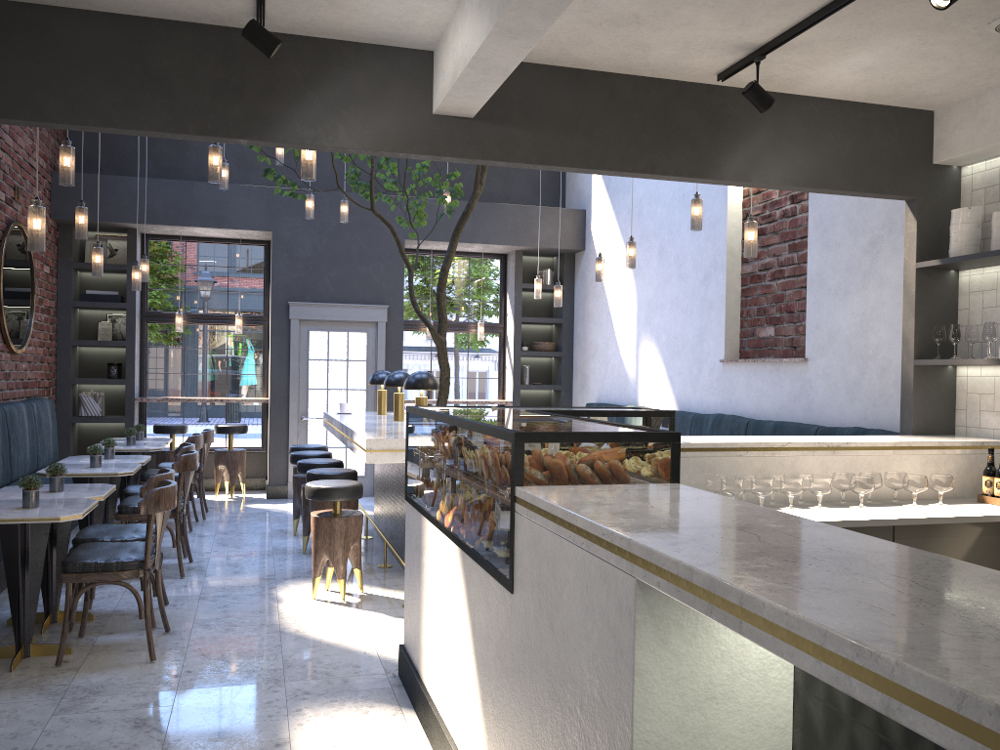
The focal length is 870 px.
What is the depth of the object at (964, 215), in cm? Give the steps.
Edge pixels: (950, 217), (982, 212)
Actual size ~ 17.6 cm
Size in the image = sqrt((982 - 950)**2 + (217 - 212)**2) = 32 px
Distance from the camera = focal length * actual size / size in the image = 870 * 17.6 / 32 = 478.5 cm
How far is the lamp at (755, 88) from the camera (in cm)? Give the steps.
Edge pixels: (754, 62), (771, 106)
Actual size ~ 22.3 cm
Size in the image = sqrt((771 - 754)**2 + (106 - 62)**2) = 47 px
Distance from the camera = focal length * actual size / size in the image = 870 * 22.3 / 47 = 412.8 cm
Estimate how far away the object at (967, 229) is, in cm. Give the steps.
Edge pixels: (950, 231), (980, 227)
Actual size ~ 16.7 cm
Size in the image = sqrt((980 - 950)**2 + (231 - 227)**2) = 30 px
Distance from the camera = focal length * actual size / size in the image = 870 * 16.7 / 30 = 484.3 cm
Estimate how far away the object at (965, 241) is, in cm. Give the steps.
Edge pixels: (950, 238), (980, 241)
Actual size ~ 16.7 cm
Size in the image = sqrt((980 - 950)**2 + (241 - 238)**2) = 30 px
Distance from the camera = focal length * actual size / size in the image = 870 * 16.7 / 30 = 484.3 cm
